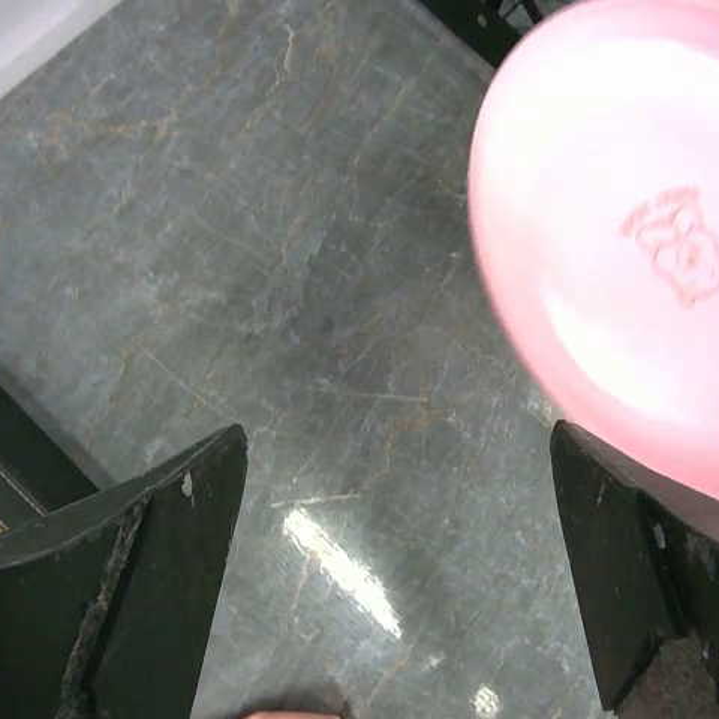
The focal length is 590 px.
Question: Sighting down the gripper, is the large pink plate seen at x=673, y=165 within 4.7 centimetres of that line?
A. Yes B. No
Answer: B

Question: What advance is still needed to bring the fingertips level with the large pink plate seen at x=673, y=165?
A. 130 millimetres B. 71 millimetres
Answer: A

